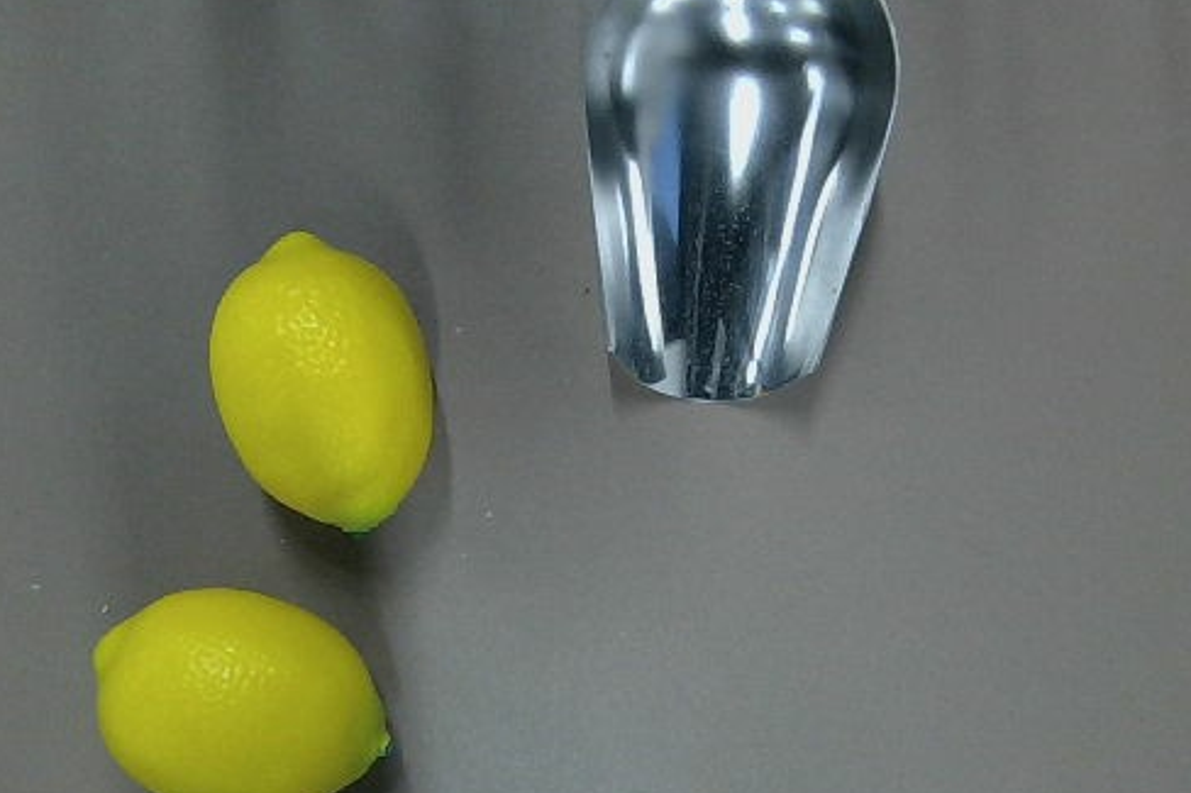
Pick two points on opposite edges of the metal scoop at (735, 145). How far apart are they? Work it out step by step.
Real span ≈ 9.3 cm
Endpoints: (589, 145), (884, 145)
Span in the image = 884 − 589 = 295 px
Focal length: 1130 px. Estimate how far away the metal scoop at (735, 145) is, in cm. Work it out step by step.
Distance = focal length × real span / span in the image = 1130 × 9.3 / 295 = 35.6 cm
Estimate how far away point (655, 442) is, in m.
0.388
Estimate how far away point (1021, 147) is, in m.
0.386
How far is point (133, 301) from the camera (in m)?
0.383
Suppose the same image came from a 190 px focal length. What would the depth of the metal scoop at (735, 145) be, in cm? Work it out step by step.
Distance = focal length × real span / span in the image = 190 × 9.3 / 295 = 6.0 cm
